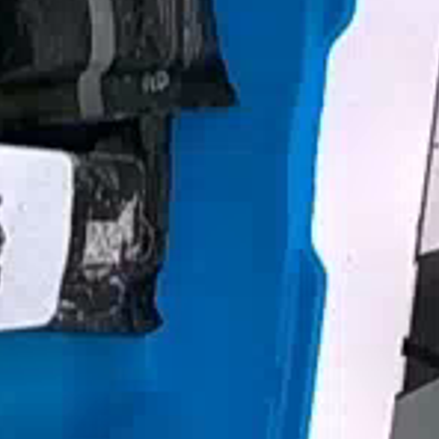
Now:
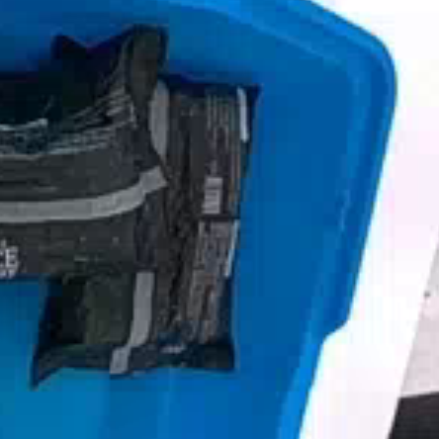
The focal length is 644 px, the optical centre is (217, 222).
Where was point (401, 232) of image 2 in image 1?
out of view
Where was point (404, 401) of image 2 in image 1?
[425, 257]
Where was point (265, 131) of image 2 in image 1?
out of view
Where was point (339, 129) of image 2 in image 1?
out of view
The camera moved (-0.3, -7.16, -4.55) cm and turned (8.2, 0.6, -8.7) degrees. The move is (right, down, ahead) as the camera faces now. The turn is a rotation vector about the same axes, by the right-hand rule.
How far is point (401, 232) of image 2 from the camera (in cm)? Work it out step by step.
Same point in image 1: out of view, so can't triangulate
Depth ≈ 41.3 cm
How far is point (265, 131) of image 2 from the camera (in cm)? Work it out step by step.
Same point in image 1: out of view, so can't triangulate
Depth ≈ 27.9 cm
